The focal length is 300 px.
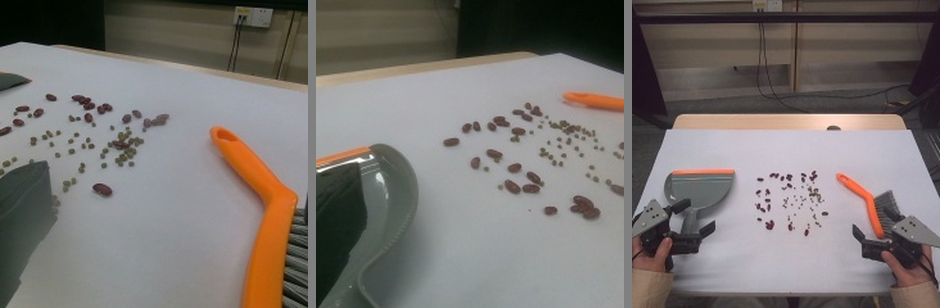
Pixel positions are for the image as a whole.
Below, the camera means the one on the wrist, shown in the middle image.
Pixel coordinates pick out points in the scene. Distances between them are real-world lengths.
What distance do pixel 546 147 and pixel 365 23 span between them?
1.404 meters

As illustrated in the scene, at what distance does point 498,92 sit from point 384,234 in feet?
1.025

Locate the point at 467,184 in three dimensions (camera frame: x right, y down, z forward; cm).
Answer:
(-0.2, 2.6, 25.7)

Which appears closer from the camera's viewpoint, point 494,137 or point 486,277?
point 486,277

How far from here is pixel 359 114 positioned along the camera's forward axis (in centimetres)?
34.2

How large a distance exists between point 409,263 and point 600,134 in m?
0.282

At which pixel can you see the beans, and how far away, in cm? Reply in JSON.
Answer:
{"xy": [534, 177], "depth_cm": 27.1}

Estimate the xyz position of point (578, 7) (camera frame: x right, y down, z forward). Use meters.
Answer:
(0.381, -0.517, 1.041)

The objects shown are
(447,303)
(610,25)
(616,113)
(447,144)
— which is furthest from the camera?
(610,25)

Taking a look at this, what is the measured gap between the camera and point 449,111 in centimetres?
37.2

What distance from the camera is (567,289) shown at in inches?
7.14

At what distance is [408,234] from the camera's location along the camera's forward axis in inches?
8.01

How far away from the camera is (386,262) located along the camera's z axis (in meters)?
0.183

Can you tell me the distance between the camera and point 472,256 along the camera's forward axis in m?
0.194

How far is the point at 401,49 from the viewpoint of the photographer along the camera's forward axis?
62.89 inches

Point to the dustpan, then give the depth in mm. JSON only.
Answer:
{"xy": [390, 189], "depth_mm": 233}

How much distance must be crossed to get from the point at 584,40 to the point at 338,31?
1.086 m

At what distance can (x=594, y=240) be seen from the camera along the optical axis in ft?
0.713

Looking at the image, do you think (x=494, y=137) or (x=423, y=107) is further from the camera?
(x=423, y=107)
